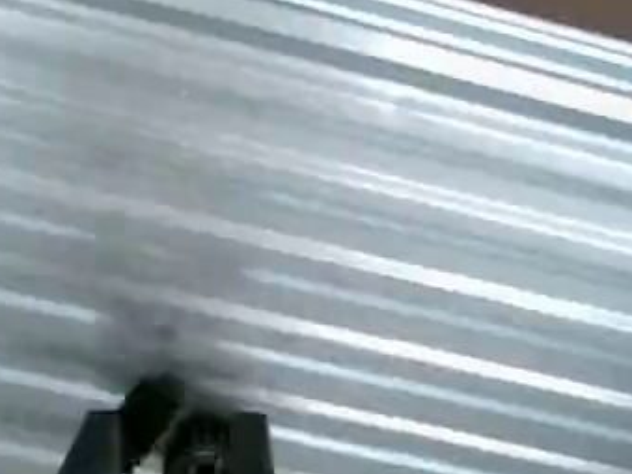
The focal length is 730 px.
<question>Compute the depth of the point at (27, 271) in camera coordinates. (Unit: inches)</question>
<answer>6.7 in</answer>
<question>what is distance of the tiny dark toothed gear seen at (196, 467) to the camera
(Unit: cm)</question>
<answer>17.6 cm</answer>
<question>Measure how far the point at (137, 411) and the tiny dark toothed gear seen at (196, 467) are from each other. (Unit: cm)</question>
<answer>2.0 cm</answer>
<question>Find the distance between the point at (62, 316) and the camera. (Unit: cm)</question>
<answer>17.4 cm</answer>
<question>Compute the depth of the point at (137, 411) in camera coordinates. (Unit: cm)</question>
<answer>17.4 cm</answer>
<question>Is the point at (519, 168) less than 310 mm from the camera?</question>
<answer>Yes</answer>
